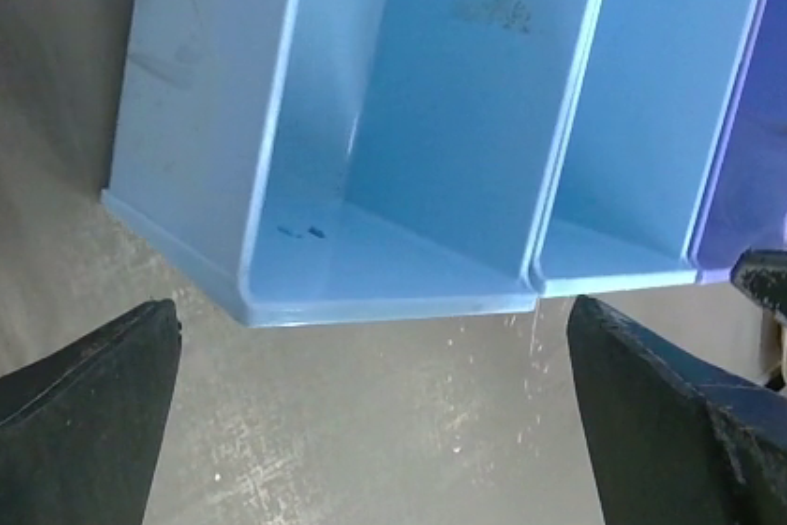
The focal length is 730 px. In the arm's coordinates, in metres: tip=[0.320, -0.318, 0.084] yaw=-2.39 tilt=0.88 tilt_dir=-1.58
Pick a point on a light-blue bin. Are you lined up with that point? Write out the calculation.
Light-blue bin: at (358, 139)
Going straight down, the gripper lands at: (370, 318)
Offset right in the picture ~ 0.044 m
Offset up in the picture ~ 0.024 m
Picture right, in the arm's axes = (cos(yaw), sin(yaw)) = (cos(-2.39), sin(-2.39)) = (-0.731, -0.683)
Picture up, in the arm's axes = (-sin(yaw), cos(yaw)) = (0.683, -0.731)
Move = offset right * picture right + offset up * picture up = 0.044 * (-0.731, -0.683) + 0.024 * (0.683, -0.731) = (-0.016, -0.048) m
New position = tip + move = (0.320, -0.318) + (-0.016, -0.048) = (0.304, -0.366) m
Length of the move = sqrt((-0.016)**2 + (-0.048)**2) = 0.051 m
Lined up (within 0.02 m)? 0.051 >= 0.02, so no
